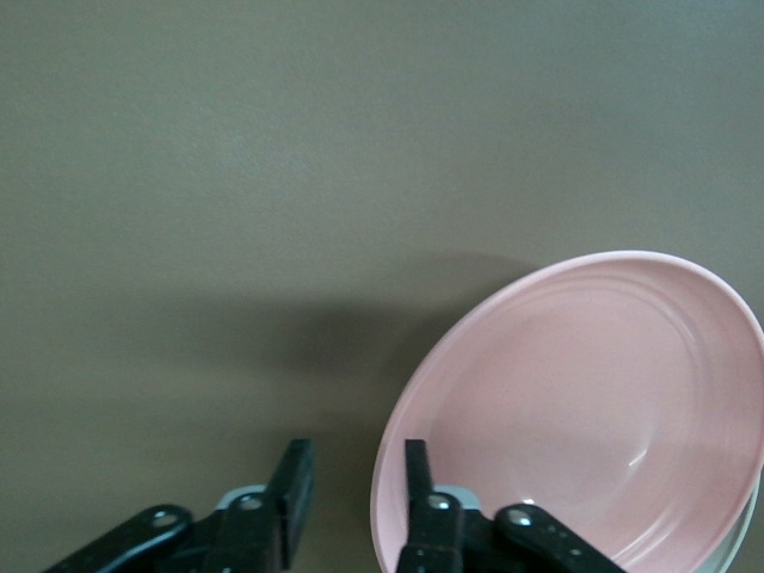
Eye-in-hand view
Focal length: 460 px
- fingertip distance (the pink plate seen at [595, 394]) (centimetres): 12.8
